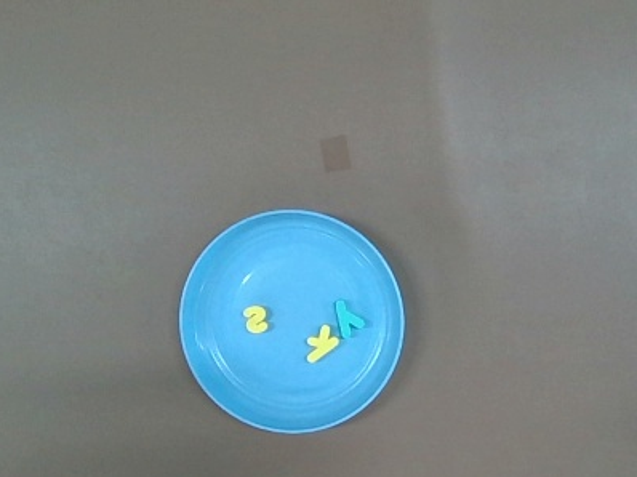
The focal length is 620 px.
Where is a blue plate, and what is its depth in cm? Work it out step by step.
Position in the image: (293, 263)
Opposite edges: (180, 321), (404, 321)
Size in the image = 404 - 180 = 224 px
Actual size ~ 19.7 cm
Distance = focal length * actual size / size in the image = 620 * 19.7 / 224 = 54.5 cm
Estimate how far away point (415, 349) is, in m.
0.570
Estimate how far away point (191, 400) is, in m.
0.575
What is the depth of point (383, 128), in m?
0.553
